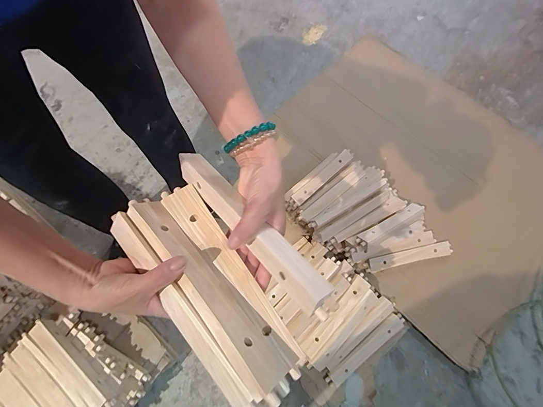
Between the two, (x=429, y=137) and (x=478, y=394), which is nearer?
(x=478, y=394)

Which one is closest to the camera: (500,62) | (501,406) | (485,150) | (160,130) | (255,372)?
(255,372)

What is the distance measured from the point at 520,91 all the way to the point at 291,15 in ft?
3.104

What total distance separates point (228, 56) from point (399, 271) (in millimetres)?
788

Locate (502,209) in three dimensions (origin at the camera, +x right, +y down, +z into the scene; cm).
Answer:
(74.0, 2.1, 93.4)

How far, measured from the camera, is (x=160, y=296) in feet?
1.059

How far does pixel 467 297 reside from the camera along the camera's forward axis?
2.775ft

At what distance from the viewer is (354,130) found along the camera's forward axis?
41.90 inches

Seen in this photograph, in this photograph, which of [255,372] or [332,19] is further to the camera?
[332,19]

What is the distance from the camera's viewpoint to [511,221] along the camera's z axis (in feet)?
3.009

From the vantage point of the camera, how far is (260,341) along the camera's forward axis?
11.84 inches

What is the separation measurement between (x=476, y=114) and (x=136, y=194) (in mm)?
1239

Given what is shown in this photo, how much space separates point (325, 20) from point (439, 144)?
2.361 feet

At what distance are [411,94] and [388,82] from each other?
92mm

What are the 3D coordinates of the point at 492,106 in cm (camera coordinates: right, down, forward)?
(82.3, -36.0, 108.7)

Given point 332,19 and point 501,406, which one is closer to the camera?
point 501,406

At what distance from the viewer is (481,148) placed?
3.310 ft

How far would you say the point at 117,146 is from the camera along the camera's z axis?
1075 millimetres

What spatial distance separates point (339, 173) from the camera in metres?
0.944

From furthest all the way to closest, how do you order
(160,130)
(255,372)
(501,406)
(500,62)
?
(500,62)
(501,406)
(160,130)
(255,372)

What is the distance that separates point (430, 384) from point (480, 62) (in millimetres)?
1180

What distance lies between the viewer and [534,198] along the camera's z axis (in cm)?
93.5

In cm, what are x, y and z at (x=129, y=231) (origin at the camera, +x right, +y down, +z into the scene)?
(-16.5, 3.3, 34.0)
